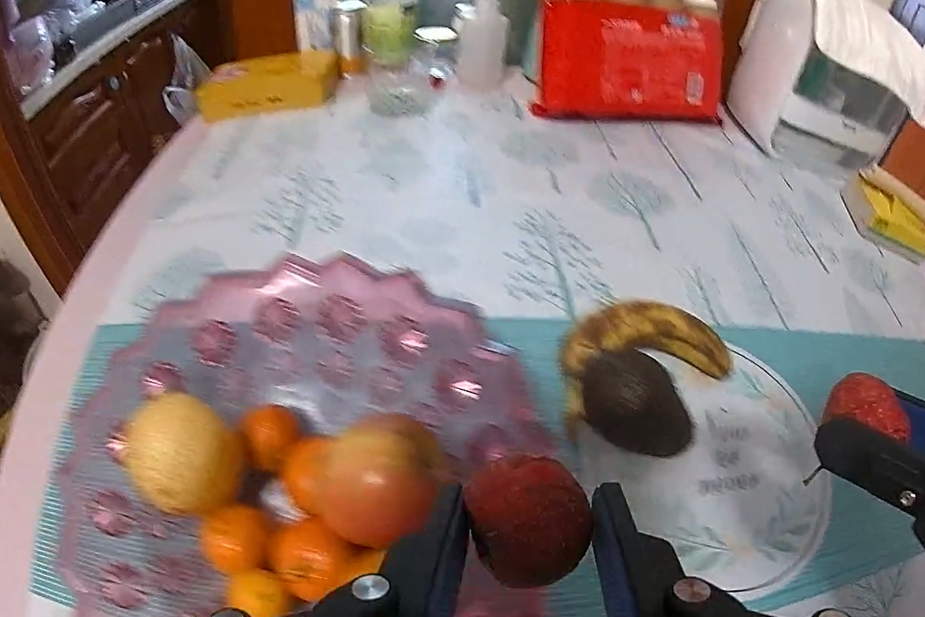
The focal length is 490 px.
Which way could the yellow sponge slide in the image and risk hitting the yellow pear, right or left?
left
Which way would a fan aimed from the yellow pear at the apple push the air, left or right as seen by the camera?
right
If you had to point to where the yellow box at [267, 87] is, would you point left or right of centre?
left
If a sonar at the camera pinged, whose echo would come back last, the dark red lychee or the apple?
the apple
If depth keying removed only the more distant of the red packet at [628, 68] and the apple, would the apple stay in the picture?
yes
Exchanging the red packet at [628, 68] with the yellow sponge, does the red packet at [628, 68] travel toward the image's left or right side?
right
